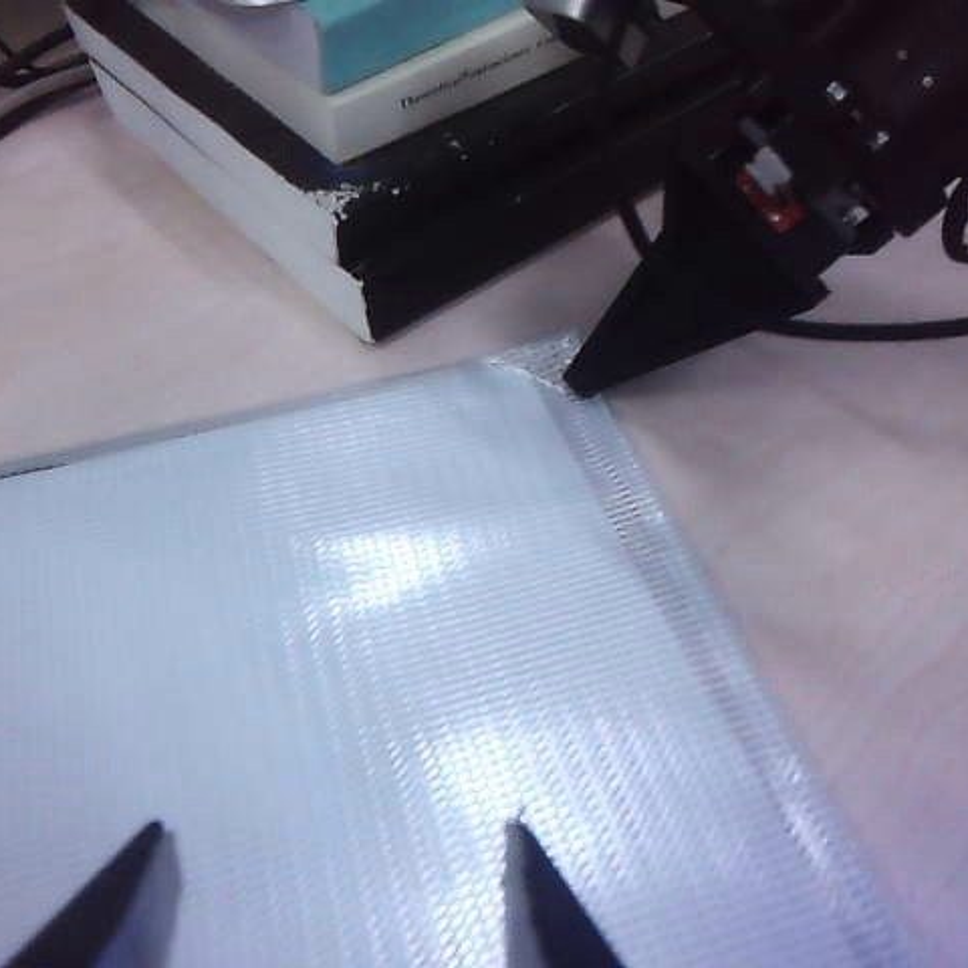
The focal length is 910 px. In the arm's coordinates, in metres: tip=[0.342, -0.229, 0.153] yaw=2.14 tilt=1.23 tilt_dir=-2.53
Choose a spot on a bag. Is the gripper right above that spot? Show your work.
Bag: pixel (269, 628)
Spot straight below the gripper: below the image
Offset right in the image: about -0.048 m
Offset up in the image: about 0.105 m
Image right, in the arm's axes = (cos(yaw), sin(yaw)) = (cos(2.14), sin(2.14)) = (-0.539, 0.842)
Image up, in the arm's axes = (-sin(yaw), cos(yaw)) = (-0.842, -0.539)
Move = offset right * image right + offset up * image up = -0.048 * (-0.539, 0.842) + 0.105 * (-0.842, -0.539) = (-0.063, -0.097) m
Target = tip + move = (0.342, -0.229) + (-0.063, -0.097) = (0.279, -0.326) m
Distance to move = sqrt((-0.063)^2 + (-0.097)^2) = 0.116 m
Lined up (within 0.02 m)? 0.116 >= 0.02, so no
